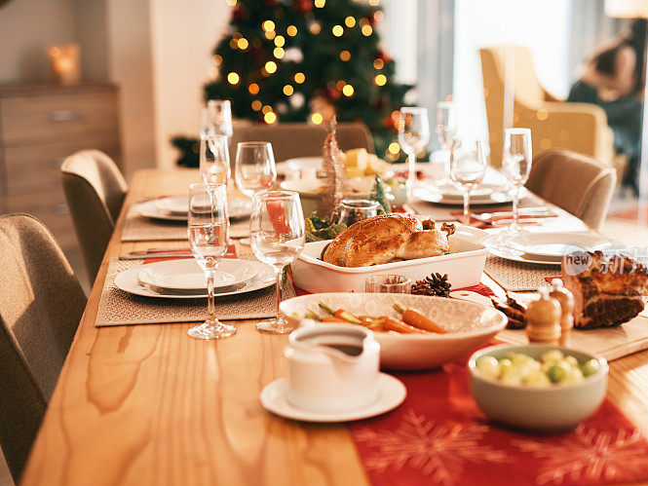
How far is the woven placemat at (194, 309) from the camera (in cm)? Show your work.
Endpoints: (100, 297), (274, 289)
Real size: about 27.6 cm
Size in the image = sqrt((274 - 100)^2 + (297 - 289)^2) = 174 px
Focal length: about 870 px
Distance from the camera = focal length * real size / size in the image = 870 * 27.6 / 174 = 138.0 cm
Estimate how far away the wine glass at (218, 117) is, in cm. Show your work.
Endpoints: (216, 100), (216, 134)
Real size: about 10.4 cm
Size in the image = 134 - 100 = 34 px
Distance from the camera = focal length * real size / size in the image = 870 * 10.4 / 34 = 266.1 cm
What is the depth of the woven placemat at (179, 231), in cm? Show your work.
Endpoints: (122, 227), (249, 227)
Real size: about 29.2 cm
Size in the image = 249 - 122 = 127 px
Distance from the camera = focal length * real size / size in the image = 870 * 29.2 / 127 = 200.0 cm
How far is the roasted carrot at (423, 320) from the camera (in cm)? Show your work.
Endpoints: (394, 308), (447, 331)
Real size: about 7.8 cm
Size in the image = sqrt((447 - 394)^2 + (331 - 308)^2) = 58 px
Distance from the camera = focal length * real size / size in the image = 870 * 7.8 / 58 = 117.0 cm
